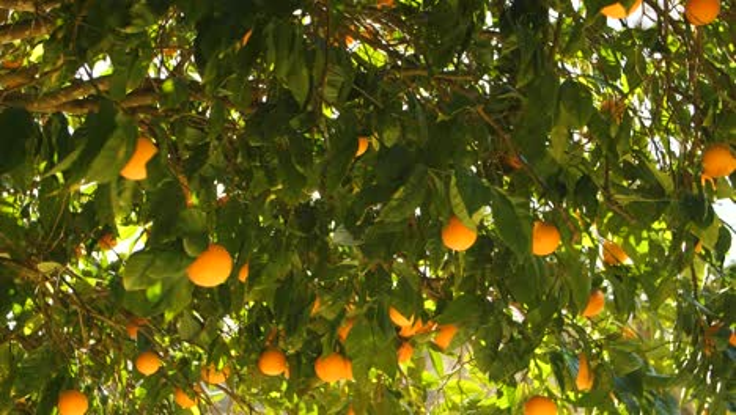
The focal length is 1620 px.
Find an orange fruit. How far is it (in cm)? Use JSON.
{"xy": [211, 266], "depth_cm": 262.9}
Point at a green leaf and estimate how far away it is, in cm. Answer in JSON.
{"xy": [511, 224], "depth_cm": 228.4}
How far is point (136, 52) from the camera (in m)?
2.49
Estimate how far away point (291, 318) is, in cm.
294.4
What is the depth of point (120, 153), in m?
2.19
